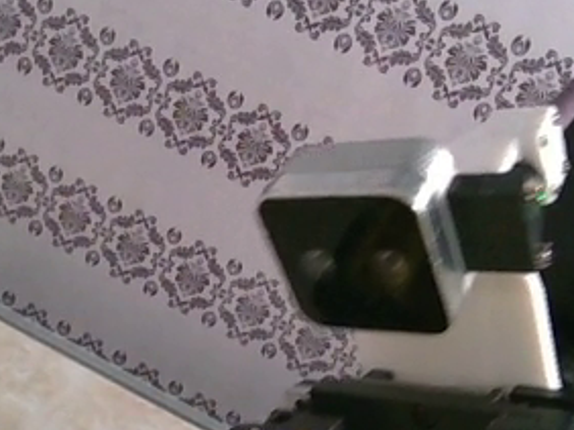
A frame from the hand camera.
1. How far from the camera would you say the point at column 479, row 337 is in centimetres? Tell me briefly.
Roughly 20 centimetres.
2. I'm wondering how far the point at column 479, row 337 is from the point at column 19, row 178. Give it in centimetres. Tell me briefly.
59 centimetres
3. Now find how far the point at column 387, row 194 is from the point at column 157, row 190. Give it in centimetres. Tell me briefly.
Roughly 53 centimetres in a straight line.
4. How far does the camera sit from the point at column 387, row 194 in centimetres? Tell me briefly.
I'd say 17 centimetres.
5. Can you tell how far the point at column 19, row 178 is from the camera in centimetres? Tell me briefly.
That's 71 centimetres.
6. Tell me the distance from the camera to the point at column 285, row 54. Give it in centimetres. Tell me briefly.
Depth: 64 centimetres.
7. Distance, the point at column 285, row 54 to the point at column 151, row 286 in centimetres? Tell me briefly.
Approximately 24 centimetres.
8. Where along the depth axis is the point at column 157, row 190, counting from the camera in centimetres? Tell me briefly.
The depth is 69 centimetres.
